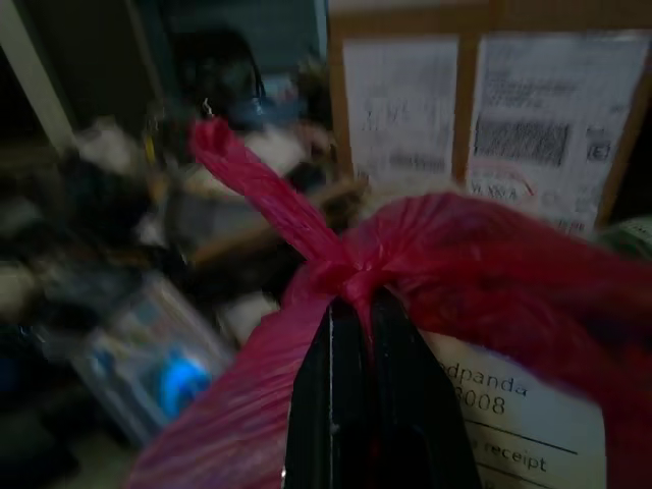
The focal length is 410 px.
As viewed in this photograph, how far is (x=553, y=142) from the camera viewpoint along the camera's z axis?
0.286m

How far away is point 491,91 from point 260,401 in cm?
27.8

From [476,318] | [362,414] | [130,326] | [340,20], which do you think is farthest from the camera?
[340,20]

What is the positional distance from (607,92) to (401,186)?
16.4 cm

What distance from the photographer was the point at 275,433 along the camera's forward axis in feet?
0.307

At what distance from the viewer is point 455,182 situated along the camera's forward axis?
0.340m

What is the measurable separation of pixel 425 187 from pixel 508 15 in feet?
0.457

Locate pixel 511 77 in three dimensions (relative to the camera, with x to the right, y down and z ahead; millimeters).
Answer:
(129, -113, 284)

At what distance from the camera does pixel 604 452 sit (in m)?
0.082

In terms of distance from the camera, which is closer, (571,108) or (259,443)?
(259,443)

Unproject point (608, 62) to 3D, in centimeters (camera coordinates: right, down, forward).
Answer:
(17.2, -10.9, 25.0)

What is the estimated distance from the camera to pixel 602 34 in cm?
24.6

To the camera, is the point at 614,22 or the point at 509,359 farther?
the point at 614,22

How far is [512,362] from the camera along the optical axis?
92 mm

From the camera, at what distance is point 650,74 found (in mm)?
242

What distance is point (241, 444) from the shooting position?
0.097 metres

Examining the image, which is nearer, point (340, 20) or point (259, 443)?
point (259, 443)

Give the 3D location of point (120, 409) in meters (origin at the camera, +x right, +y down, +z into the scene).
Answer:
(-0.109, 0.089, 0.220)

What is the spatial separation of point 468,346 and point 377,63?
0.299 m

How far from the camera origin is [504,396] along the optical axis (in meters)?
0.088

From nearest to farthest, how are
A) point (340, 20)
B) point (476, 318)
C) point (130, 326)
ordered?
point (476, 318) → point (130, 326) → point (340, 20)

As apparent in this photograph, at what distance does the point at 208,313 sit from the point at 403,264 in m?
0.195

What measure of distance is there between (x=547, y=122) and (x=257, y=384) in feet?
0.894
